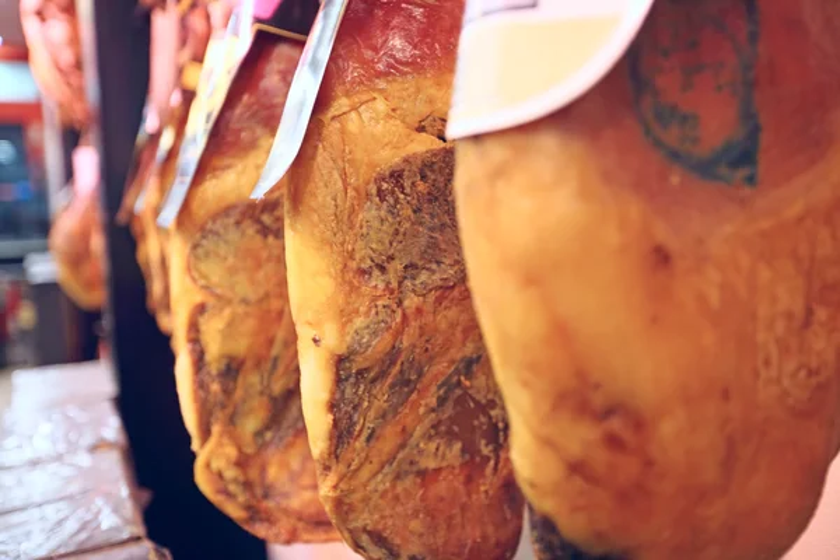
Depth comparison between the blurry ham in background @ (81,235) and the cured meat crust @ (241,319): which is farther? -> the blurry ham in background
